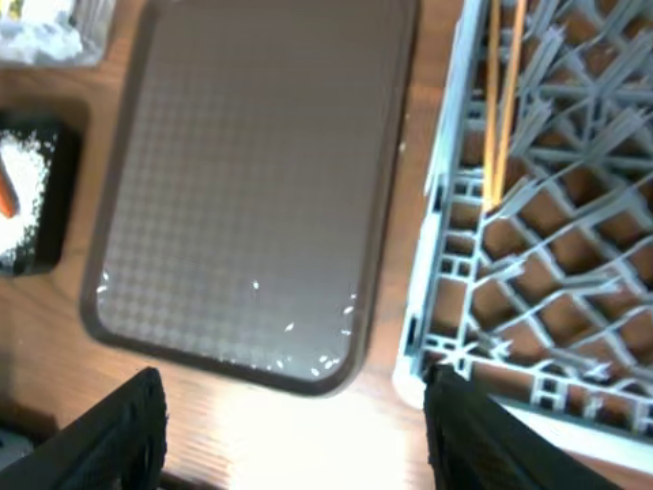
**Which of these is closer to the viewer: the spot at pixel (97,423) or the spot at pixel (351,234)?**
the spot at pixel (97,423)

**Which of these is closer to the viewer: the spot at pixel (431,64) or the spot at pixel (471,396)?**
the spot at pixel (471,396)

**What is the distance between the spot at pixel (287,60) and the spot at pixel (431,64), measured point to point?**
approximately 14.1 cm

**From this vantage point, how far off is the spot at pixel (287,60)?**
approximately 44.4 cm

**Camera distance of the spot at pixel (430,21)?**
approximately 42.1 cm

